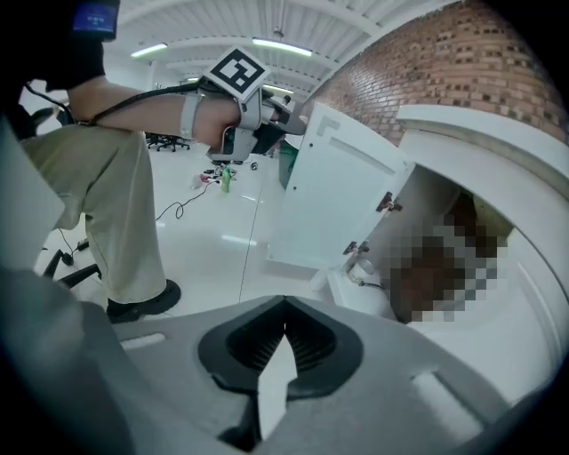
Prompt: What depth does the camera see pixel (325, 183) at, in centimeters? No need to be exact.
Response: About 32 centimeters.

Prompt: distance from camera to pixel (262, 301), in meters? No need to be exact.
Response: It's about 0.09 meters away.

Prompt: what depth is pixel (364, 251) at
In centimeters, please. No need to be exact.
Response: Close to 50 centimeters.

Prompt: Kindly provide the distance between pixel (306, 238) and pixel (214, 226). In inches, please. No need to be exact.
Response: Straight line: 25 inches.

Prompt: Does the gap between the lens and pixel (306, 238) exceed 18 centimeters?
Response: yes

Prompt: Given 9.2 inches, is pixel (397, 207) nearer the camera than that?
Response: no

